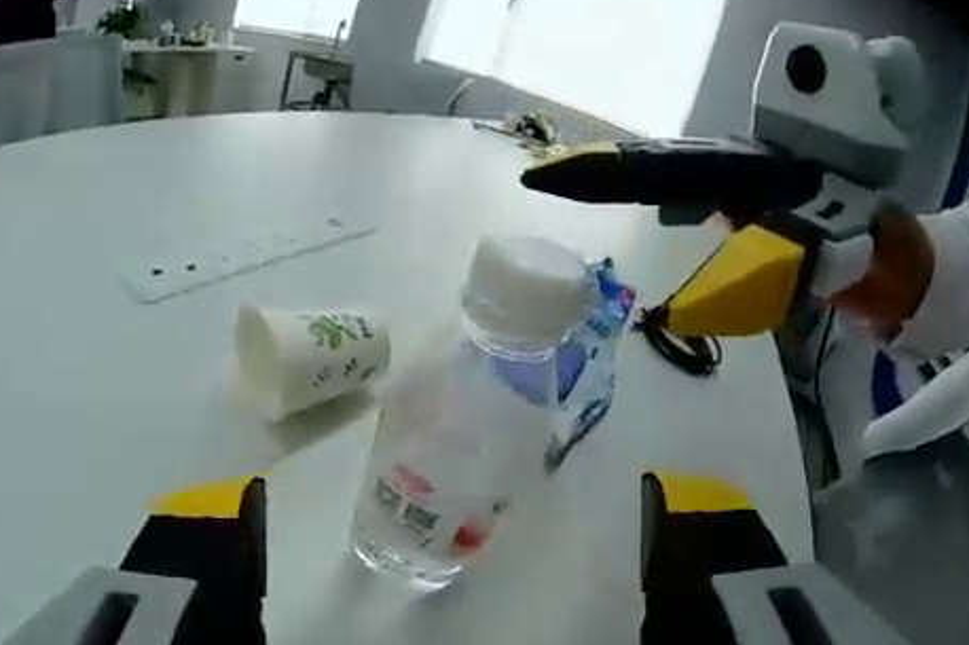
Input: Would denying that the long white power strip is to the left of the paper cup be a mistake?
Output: yes
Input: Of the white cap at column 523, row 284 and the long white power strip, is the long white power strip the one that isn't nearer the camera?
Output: yes
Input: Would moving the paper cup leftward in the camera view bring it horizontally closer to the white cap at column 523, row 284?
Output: no
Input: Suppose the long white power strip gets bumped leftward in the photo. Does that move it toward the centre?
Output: no
